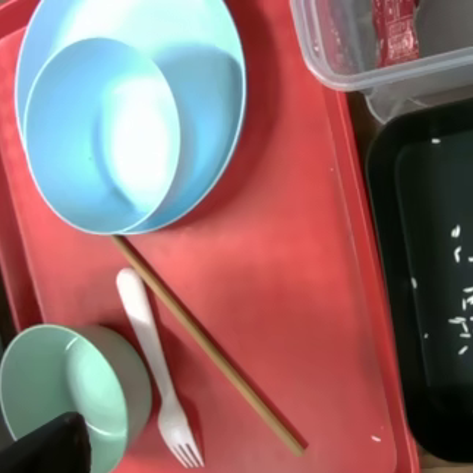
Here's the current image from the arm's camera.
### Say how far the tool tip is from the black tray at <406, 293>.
20.2 cm

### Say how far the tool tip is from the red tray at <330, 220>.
21.6 cm

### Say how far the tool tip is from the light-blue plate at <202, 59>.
27.3 cm

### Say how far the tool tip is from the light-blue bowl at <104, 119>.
31.1 cm

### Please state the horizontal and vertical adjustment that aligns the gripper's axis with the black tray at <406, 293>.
right: 7.2 cm / down: 6.3 cm

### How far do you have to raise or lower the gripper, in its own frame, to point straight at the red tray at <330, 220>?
down: 2.9 cm

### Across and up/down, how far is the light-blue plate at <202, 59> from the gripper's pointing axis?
left: 5.3 cm / up: 6.4 cm

